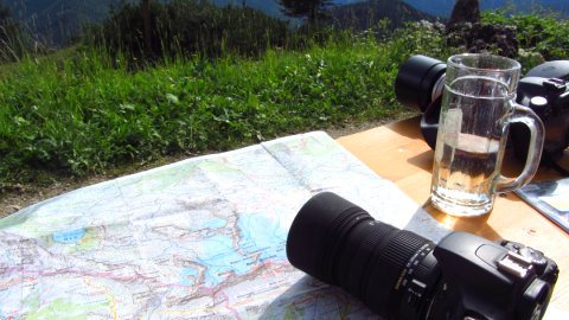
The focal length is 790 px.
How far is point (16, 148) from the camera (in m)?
1.269
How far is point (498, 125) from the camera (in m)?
0.859
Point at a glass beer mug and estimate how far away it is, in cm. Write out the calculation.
Pixel: (479, 134)
Edges: (467, 216), (491, 55)
Size in pixels = √((491 − 467)² + (216 − 55)²) = 163 px
Real size ≈ 17.9 cm
Distance from the camera = focal length × real size ÷ size in pixels = 790 × 17.9 ÷ 163 = 86.8 cm
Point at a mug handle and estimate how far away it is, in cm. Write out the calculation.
Pixel: (531, 148)
Edges: (517, 187), (532, 112)
Size in pixels = √((532 − 517)² + (187 − 112)²) = 76 px
Real size ≈ 8.3 cm
Distance from the camera = focal length × real size ÷ size in pixels = 790 × 8.3 ÷ 76 = 86.3 cm
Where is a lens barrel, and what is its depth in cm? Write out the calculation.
Pixel: (420, 81)
Edges: (406, 104), (434, 59)
Size in pixels = √((434 − 406)² + (104 − 59)²) = 53 px
Real size ≈ 7.4 cm
Distance from the camera = focal length × real size ÷ size in pixels = 790 × 7.4 ÷ 53 = 110.3 cm
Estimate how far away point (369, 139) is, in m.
1.125
